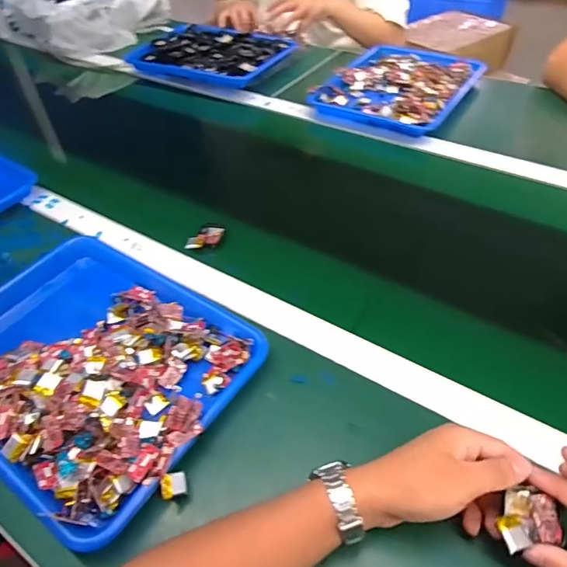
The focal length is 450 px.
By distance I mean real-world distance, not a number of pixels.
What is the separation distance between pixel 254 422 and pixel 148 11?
3.675ft

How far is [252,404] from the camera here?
1.451ft

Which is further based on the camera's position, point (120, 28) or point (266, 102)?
point (120, 28)

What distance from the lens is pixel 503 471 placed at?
32.8 cm

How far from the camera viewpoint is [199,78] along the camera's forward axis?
928 mm

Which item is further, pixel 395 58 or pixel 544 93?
pixel 395 58

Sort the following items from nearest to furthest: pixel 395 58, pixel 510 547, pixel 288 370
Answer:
pixel 510 547
pixel 288 370
pixel 395 58

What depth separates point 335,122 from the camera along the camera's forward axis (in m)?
0.79

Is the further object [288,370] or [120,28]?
[120,28]

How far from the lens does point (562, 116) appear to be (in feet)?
2.50

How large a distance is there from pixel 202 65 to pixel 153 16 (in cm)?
37.4

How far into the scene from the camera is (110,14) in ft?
3.54

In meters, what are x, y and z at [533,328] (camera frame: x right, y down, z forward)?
(0.561, 0.102, 1.010)

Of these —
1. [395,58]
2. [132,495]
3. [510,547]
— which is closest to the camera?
[510,547]

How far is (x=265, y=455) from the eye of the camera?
436 millimetres

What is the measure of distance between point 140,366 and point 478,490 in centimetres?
32.1

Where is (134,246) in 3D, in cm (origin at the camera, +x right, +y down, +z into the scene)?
(-20.5, -5.1, 62.1)

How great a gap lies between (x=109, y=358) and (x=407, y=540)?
0.33m

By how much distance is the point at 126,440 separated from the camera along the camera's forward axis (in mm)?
397

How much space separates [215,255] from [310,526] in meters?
0.37

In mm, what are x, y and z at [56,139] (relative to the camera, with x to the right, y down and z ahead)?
(-724, -459, 1436)

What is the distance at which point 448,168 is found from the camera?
113.1 centimetres

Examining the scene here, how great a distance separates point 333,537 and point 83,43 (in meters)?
1.18
